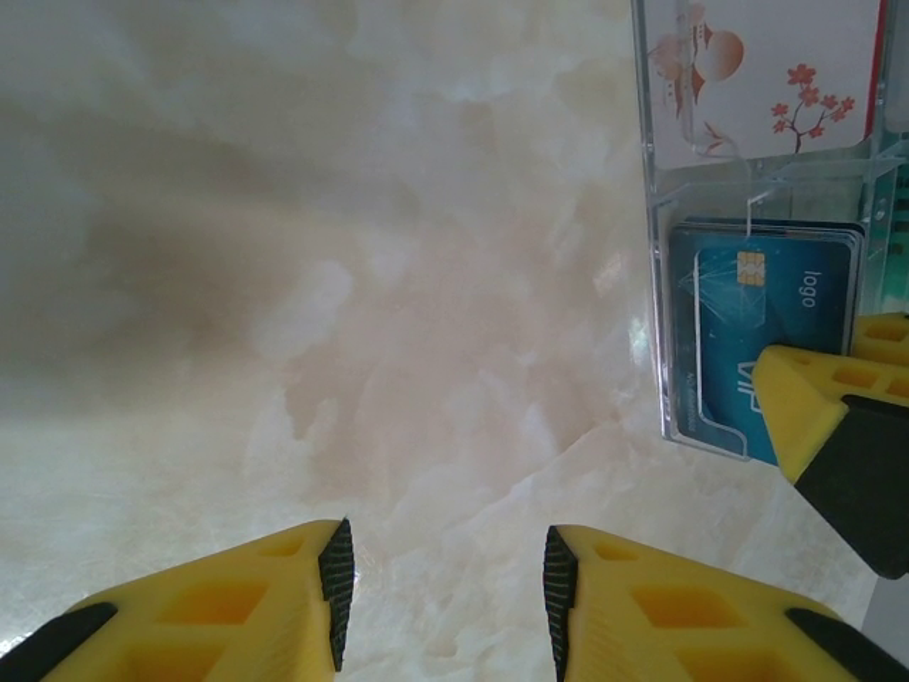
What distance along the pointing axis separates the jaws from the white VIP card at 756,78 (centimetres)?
About 10.4 centimetres, forward only.
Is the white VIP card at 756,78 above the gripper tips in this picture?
Yes.
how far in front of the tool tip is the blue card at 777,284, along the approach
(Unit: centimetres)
Close to 10.0 centimetres.
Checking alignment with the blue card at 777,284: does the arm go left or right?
I'm going with right.
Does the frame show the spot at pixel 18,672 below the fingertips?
Yes.
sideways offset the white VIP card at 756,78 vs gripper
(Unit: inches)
Probably 3.4 inches right.
